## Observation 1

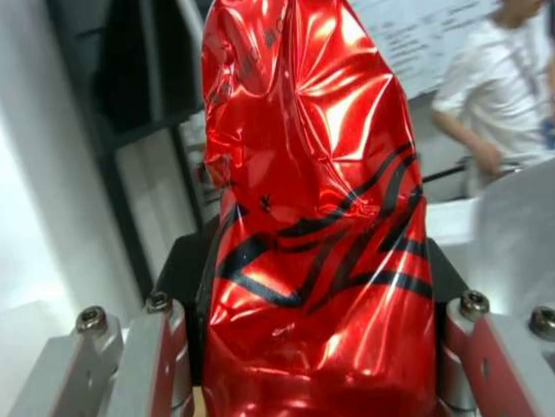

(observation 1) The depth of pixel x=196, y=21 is 99.7 cm.
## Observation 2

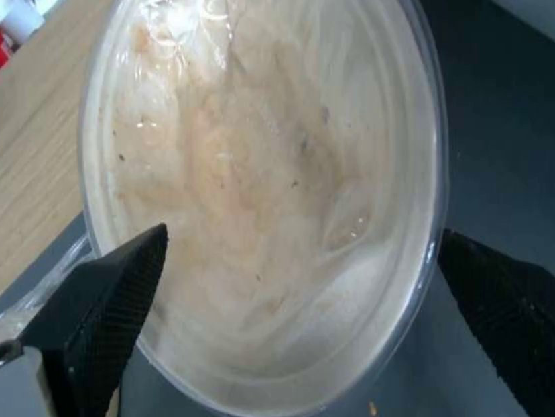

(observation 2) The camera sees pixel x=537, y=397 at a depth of 7.9 cm.
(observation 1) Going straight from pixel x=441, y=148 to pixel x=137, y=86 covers 240.9 cm.
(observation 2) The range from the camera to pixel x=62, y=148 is 29.6 cm.
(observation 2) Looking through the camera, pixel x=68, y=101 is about 31.9 cm away.
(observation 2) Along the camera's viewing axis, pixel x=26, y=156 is 31.4 cm out.
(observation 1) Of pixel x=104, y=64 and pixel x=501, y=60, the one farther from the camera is pixel x=501, y=60.
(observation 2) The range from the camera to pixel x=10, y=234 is 28.2 cm.
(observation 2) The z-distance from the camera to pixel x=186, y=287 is 14.2 cm.
